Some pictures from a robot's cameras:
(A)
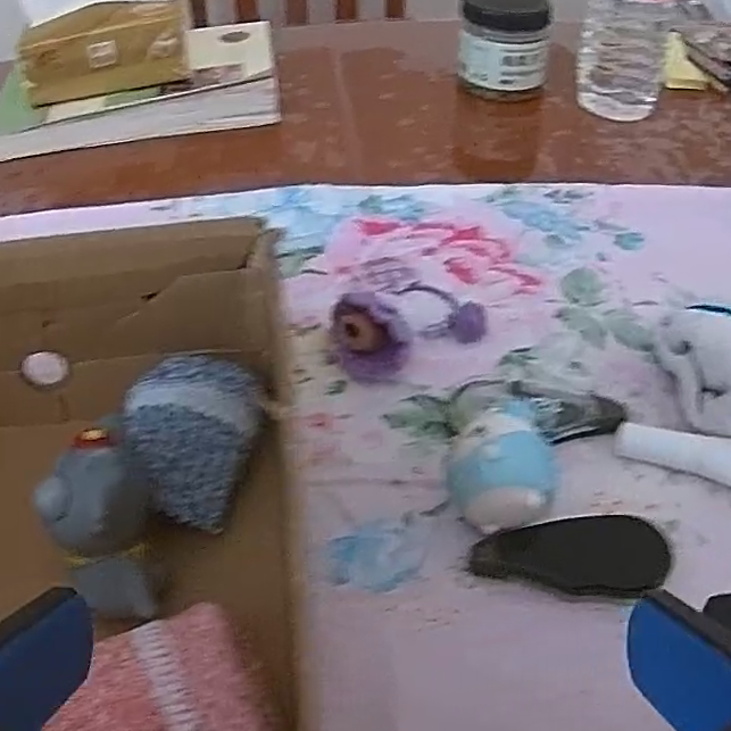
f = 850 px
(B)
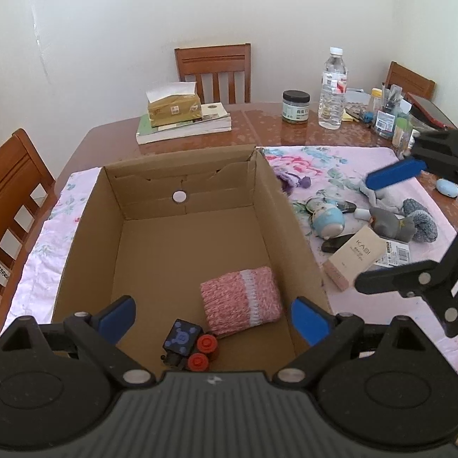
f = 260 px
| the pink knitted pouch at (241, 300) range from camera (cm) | 26.2 |
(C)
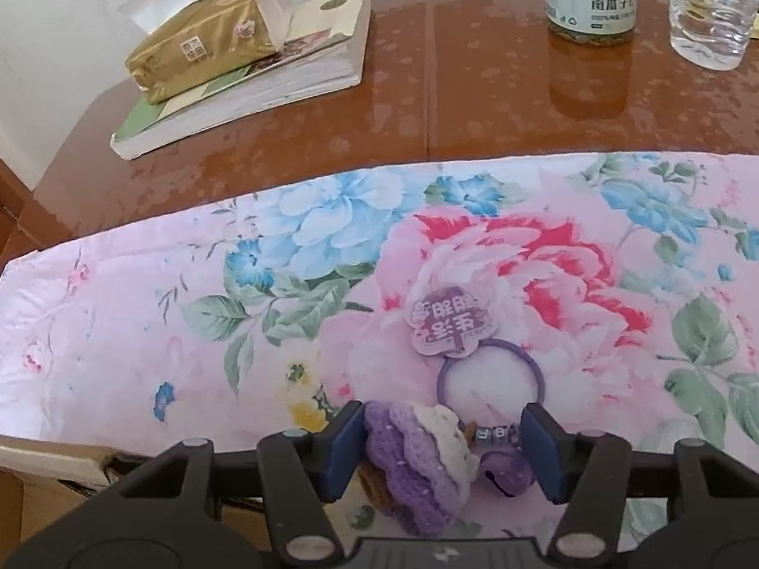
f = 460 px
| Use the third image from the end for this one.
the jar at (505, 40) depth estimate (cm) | 59.8 |
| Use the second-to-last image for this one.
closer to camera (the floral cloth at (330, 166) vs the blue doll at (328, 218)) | blue doll |
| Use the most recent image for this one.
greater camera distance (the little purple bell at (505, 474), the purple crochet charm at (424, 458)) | little purple bell |
